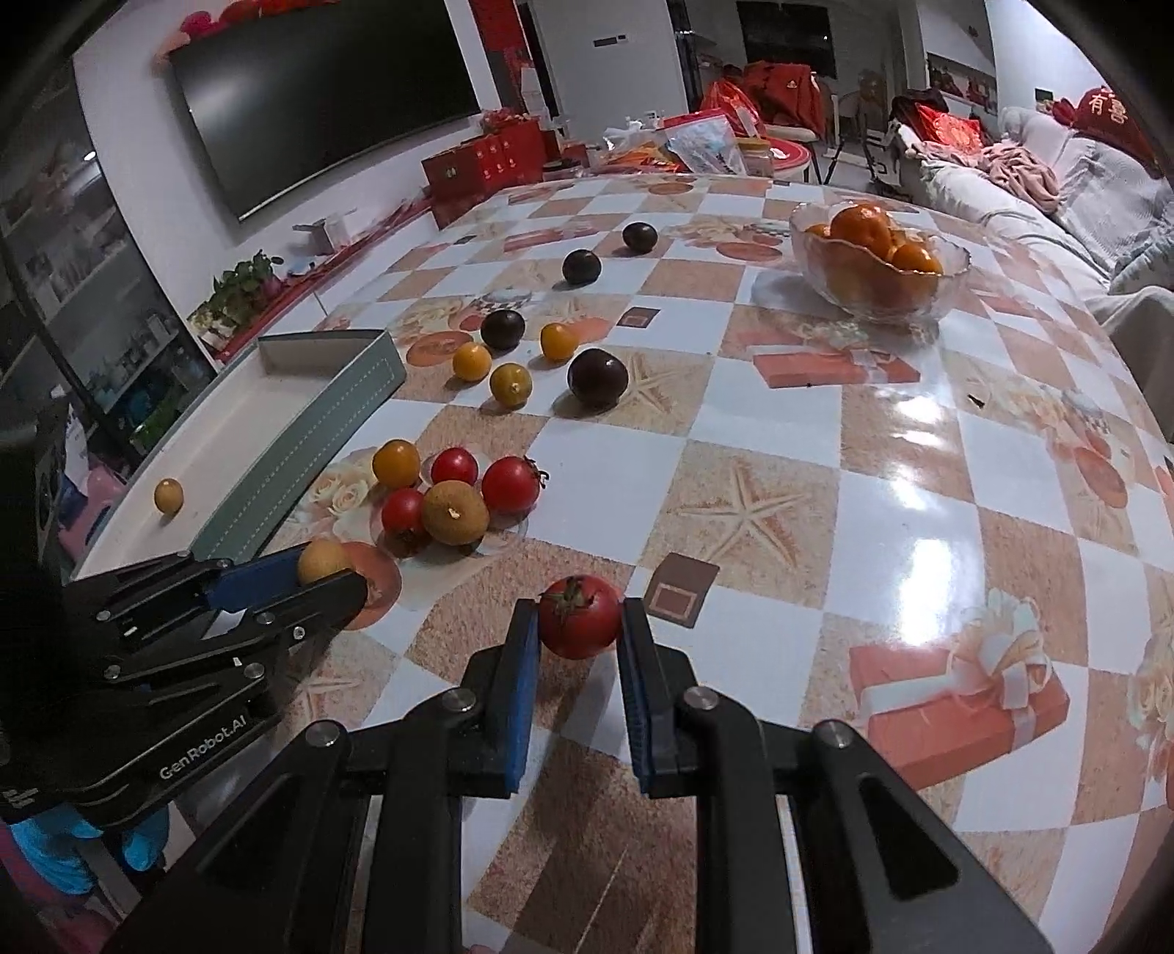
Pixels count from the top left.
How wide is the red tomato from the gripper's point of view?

20 mm

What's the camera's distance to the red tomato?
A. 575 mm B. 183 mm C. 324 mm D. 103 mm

D

